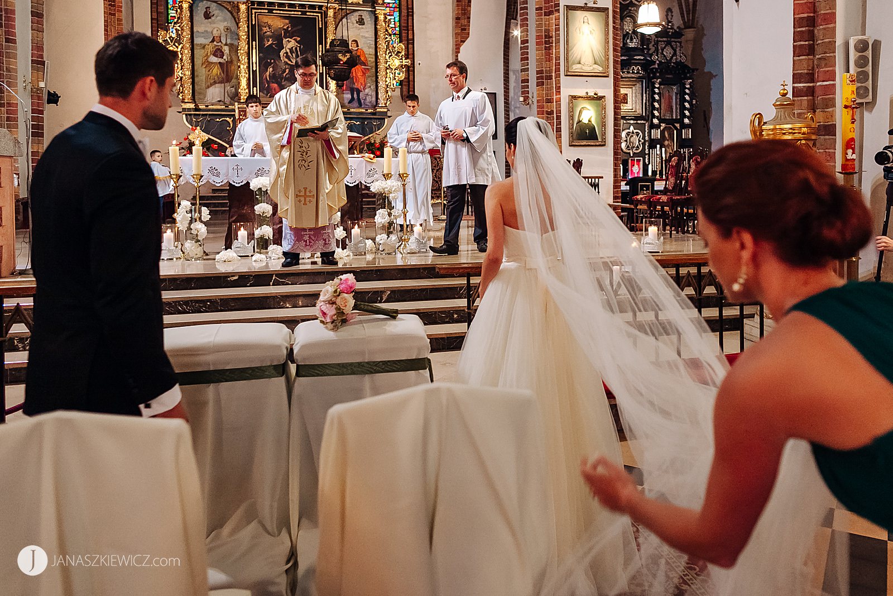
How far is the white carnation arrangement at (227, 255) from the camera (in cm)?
788.3
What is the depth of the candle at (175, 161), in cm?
840.6
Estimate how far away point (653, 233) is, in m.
6.723
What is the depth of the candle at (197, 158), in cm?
861.7
